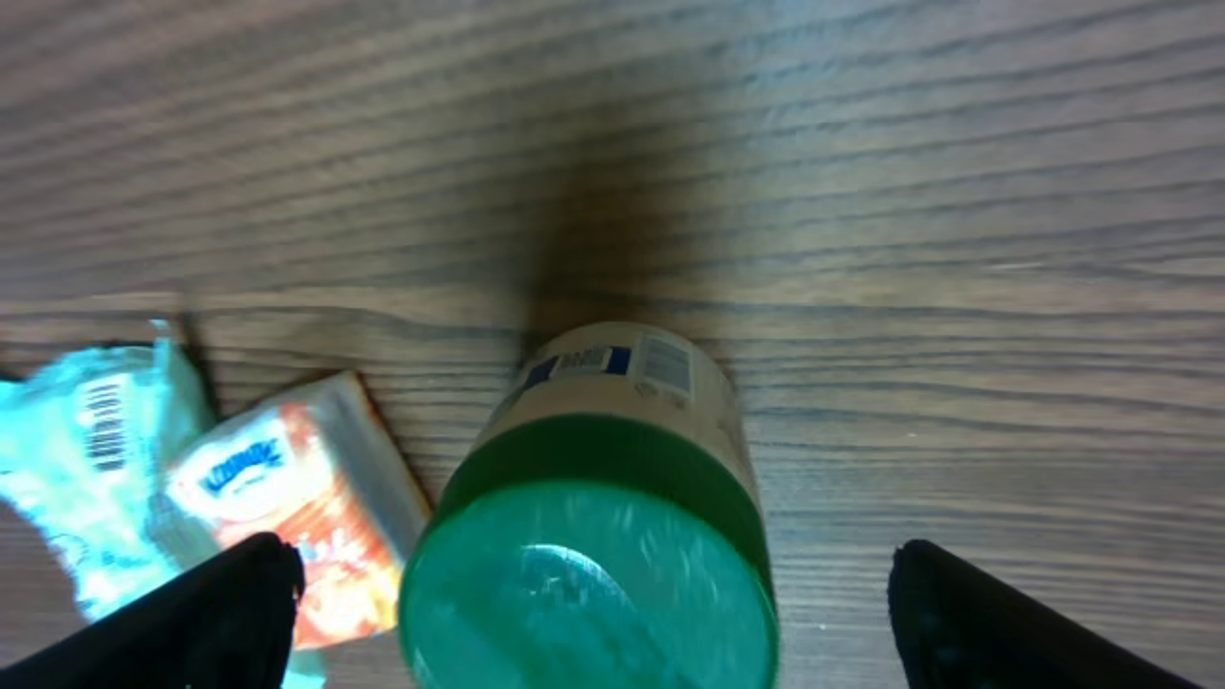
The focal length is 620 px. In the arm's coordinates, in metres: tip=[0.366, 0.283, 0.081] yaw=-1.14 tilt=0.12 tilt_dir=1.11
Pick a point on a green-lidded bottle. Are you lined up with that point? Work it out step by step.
Green-lidded bottle: at (588, 571)
Going straight down, the gripper lands at: (605, 569)
Gap right in the picture ≈ -0.003 m
Gap up in the picture ≈ 0.001 m
Picture right, in the arm's axes = (cos(yaw), sin(yaw)) = (cos(-1.14), sin(-1.14)) = (0.418, -0.909)
Picture up, in the arm's axes = (-sin(yaw), cos(yaw)) = (0.909, 0.418)
Move = gap right × picture right + gap up × picture up = -0.003 × (0.418, -0.909) + 0.001 × (0.909, 0.418) = (0.000, 0.003) m
New position = tip + move = (0.366, 0.283) + (0.000, 0.003) = (0.366, 0.286) m
Length of the move = √(0.000² + 0.003²) = 0.003 m
Lined up (within 0.02 m)? 0.003 < 0.02, so yes
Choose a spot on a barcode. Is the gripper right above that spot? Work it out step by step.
Barcode: at (665, 360)
Going straight down, the gripper lands at: (605, 569)
Gap right in the picture ≈ 0.009 m
Gap up in the picture ≈ 0.012 m
Picture right, in the arm's axes = (cos(yaw), sin(yaw)) = (cos(-1.14), sin(-1.14)) = (0.418, -0.909)
Picture up, in the arm's axes = (-sin(yaw), cos(yaw)) = (0.909, 0.418)
Move = gap right × picture right + gap up × picture up = 0.009 × (0.418, -0.909) + 0.012 × (0.909, 0.418) = (0.015, -0.003) m
New position = tip + move = (0.366, 0.283) + (0.015, -0.003) = (0.381, 0.280) m
Length of the move = √(0.015² + (-0.003)²) = 0.015 m
Lined up (within 0.02 m)? 0.015 < 0.02, so yes
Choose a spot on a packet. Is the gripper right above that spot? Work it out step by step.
Packet: at (295, 471)
Going straight down, the gripper lands at: (605, 569)
Gap right in the picture ≈ -0.087 m
Gap up in the picture ≈ -0.024 m (as if seen from straight overhead; perspective puts the point's pixel above the landing spot)
Picture right, in the arm's axes = (cos(yaw), sin(yaw)) = (cos(-1.14), sin(-1.14)) = (0.418, -0.909)
Picture up, in the arm's axes = (-sin(yaw), cos(yaw)) = (0.909, 0.418)
Move = gap right × picture right + gap up × picture up = -0.087 × (0.418, -0.909) + (-0.024) × (0.909, 0.418) = (-0.058, 0.069) m
New position = tip + move = (0.366, 0.283) + (-0.058, 0.069) = (0.308, 0.352) m
Length of the move = √((-0.058)² + 0.069²) = 0.090 m
Lined up (within 0.02 m)? 0.090 ≥ 0.02, so no
